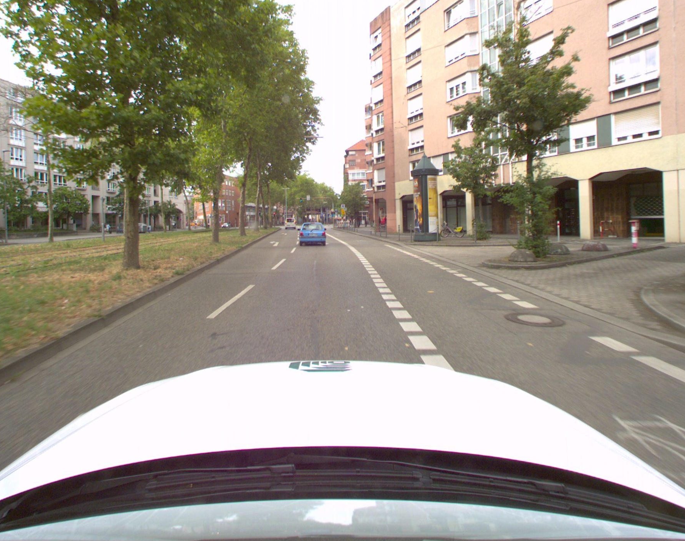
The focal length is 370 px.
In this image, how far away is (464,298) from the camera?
750 cm

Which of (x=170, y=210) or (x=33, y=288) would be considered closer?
(x=33, y=288)

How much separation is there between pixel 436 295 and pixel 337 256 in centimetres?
835

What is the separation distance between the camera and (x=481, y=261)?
13050mm

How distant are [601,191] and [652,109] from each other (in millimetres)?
5317

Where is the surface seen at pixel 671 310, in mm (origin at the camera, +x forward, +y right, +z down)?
(5977, 4761, 531)

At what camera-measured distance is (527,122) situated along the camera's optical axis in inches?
452

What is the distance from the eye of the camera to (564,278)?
952cm

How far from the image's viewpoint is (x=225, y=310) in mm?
6377

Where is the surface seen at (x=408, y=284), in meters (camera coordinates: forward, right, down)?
(9.01, 1.50, 0.28)

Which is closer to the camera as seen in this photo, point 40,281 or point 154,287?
point 154,287

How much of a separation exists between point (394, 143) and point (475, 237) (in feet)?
49.7

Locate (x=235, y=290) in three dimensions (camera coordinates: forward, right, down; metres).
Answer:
(8.09, -2.34, 0.42)

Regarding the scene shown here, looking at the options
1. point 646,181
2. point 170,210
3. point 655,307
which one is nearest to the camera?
point 655,307

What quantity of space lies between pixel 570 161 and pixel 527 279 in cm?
1497

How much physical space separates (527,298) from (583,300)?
3.02 ft

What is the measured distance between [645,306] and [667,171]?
1513cm

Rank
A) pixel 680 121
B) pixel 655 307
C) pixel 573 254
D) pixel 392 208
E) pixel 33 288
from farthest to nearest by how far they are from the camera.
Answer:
pixel 392 208 > pixel 680 121 > pixel 573 254 > pixel 33 288 > pixel 655 307

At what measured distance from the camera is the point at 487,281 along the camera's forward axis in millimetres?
9422

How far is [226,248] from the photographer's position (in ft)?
56.9

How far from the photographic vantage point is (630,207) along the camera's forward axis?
21.1 m

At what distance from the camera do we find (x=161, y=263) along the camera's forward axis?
1135cm

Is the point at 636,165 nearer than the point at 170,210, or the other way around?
the point at 636,165
